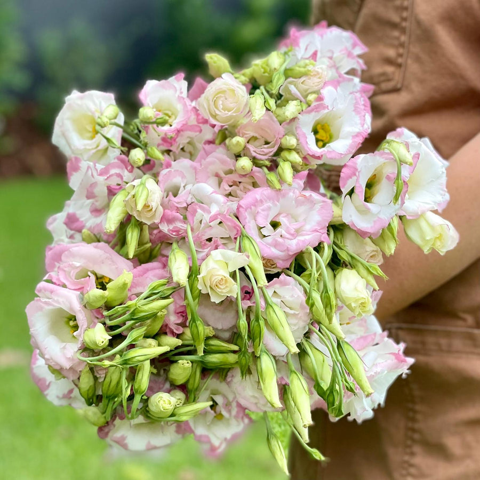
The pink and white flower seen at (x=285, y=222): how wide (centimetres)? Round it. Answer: 7 cm
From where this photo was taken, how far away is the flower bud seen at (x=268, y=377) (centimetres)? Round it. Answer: 75 cm
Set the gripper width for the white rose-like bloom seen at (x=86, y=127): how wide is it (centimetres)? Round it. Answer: 6 cm
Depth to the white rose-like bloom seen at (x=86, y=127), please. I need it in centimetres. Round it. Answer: 87 cm
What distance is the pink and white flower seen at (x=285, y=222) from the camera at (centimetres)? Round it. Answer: 76 cm
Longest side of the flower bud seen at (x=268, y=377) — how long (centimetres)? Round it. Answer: 5 cm
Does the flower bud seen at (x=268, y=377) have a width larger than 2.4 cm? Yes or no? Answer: no
